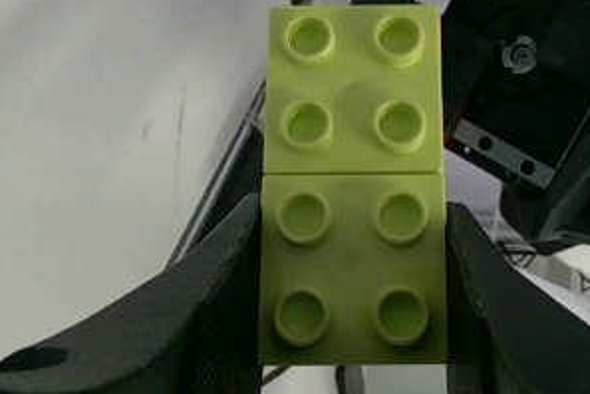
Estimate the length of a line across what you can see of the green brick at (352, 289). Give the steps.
Physical size ≈ 3.0 cm
Opposite edges: (352, 176), (352, 363)
Size in pixels = 363 − 176 = 187 px
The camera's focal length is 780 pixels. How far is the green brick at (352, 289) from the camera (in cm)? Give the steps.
Distance from the camera = focal length × physical size / size in pixels = 780 × 3.0 / 187 = 12.5 cm
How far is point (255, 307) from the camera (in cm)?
12.2
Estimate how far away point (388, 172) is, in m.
0.130
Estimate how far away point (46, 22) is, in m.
0.373
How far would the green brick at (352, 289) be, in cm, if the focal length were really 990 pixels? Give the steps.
Distance from the camera = focal length × physical size / size in pixels = 990 × 3.0 / 187 = 15.9 cm
